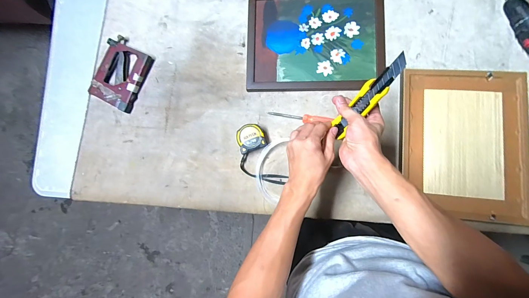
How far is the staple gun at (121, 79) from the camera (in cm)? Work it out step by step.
Edges: (127, 39), (100, 99)
True span across the view ~ 18.1 cm
Apparent span = sqrt((127 - 100)**2 + (99 - 39)**2) = 66 px
Focal length ~ 250 px
Depth = focal length * true span / apparent span = 250 * 18.1 / 66 = 68.6 cm
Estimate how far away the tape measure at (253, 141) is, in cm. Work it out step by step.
Edges: (237, 142), (264, 132)
True span across the view ~ 7.1 cm
Apparent span = sqrt((264 - 237)**2 + (142 - 132)**2) = 29 px
Depth = focal length * true span / apparent span = 250 * 7.1 / 29 = 61.2 cm
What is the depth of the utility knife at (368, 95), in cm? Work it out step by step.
Edges: (405, 60), (335, 136)
True span across the view ~ 15.8 cm
Apparent span = sqrt((405 - 335)**2 + (136 - 60)**2) = 103 px
Depth = focal length * true span / apparent span = 250 * 15.8 / 103 = 38.3 cm
